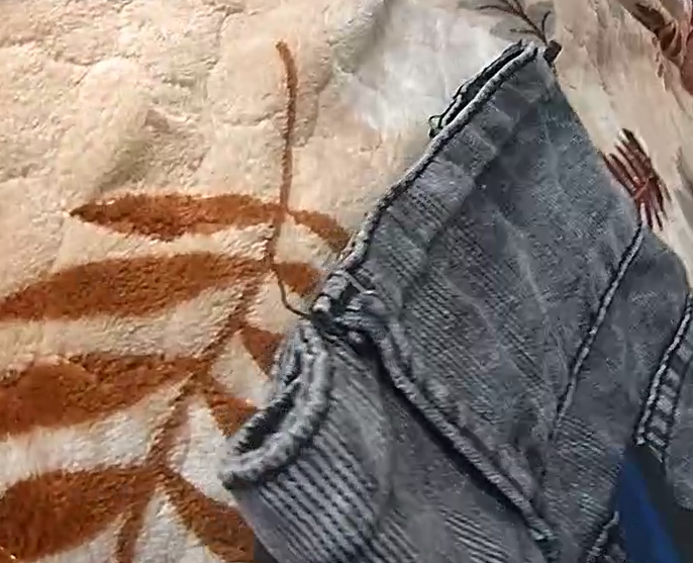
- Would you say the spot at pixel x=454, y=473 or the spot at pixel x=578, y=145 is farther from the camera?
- The spot at pixel x=578, y=145
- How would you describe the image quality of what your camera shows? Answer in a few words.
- fairly clear, slightly soft and grainy
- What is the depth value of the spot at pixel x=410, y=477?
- ~93 mm
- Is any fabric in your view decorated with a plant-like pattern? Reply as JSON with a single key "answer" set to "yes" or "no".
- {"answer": "yes"}
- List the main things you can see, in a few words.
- grey denim garment, patterned plush blanket
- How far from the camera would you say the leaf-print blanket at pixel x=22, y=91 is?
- ~103 mm
